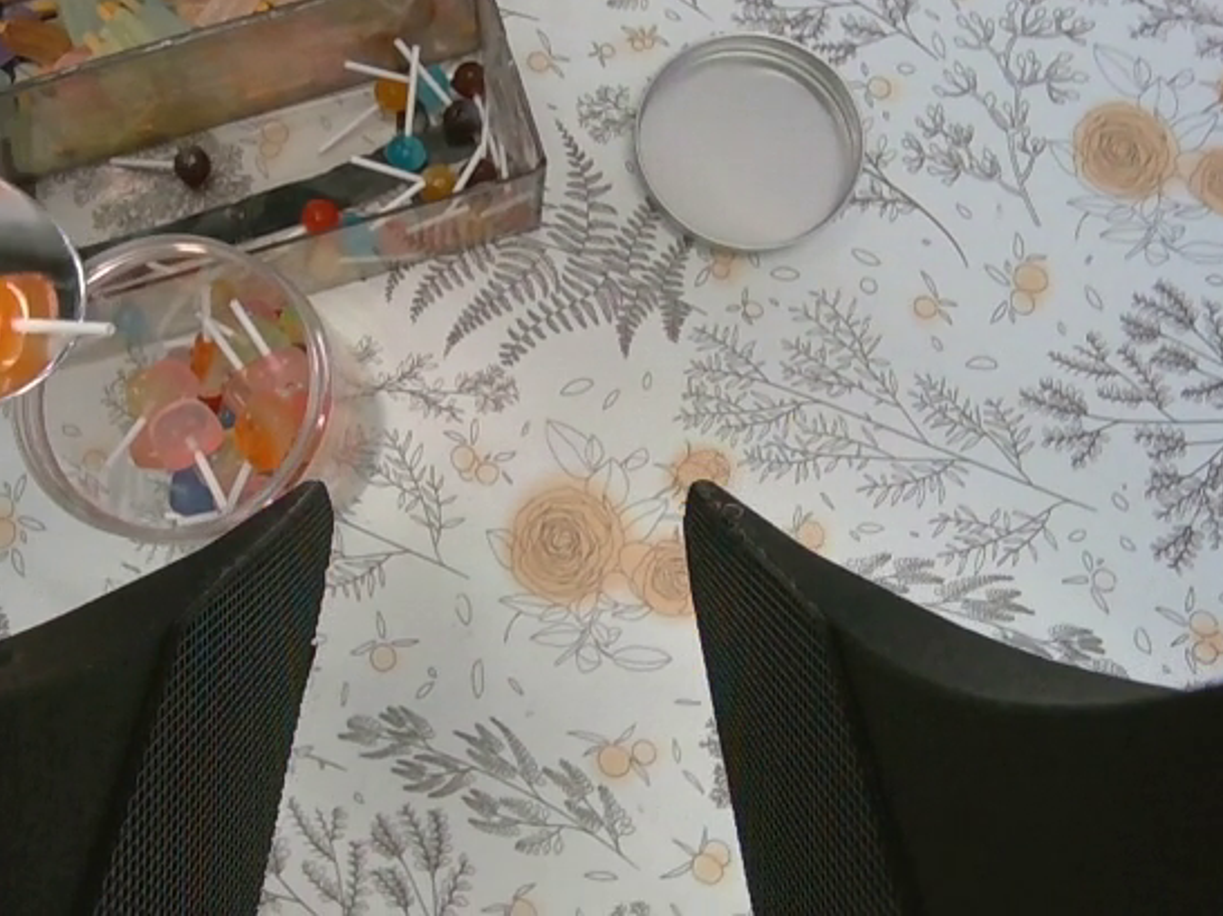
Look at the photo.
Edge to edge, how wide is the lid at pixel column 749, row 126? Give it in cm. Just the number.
8.8
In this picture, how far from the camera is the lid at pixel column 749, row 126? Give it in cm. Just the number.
34.3
